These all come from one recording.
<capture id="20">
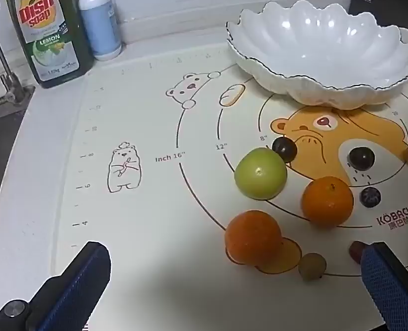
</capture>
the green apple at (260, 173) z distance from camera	26cm
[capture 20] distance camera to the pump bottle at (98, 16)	46cm
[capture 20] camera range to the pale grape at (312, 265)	22cm
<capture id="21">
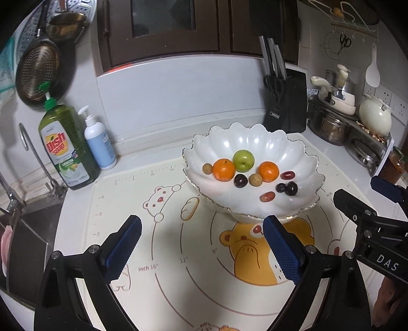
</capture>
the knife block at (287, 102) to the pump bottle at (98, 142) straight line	54cm
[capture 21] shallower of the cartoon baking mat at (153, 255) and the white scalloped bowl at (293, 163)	the cartoon baking mat
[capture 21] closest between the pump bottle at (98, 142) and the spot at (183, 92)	the pump bottle at (98, 142)
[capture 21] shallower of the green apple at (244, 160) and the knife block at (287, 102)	the green apple
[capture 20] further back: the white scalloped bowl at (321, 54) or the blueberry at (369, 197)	the white scalloped bowl
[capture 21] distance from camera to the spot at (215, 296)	17cm
